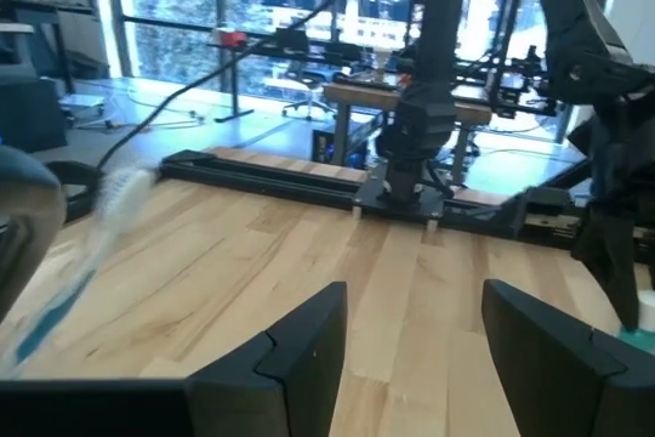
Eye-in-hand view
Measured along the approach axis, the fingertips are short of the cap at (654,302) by 133 mm.
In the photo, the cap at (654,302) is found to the right of the gripper.
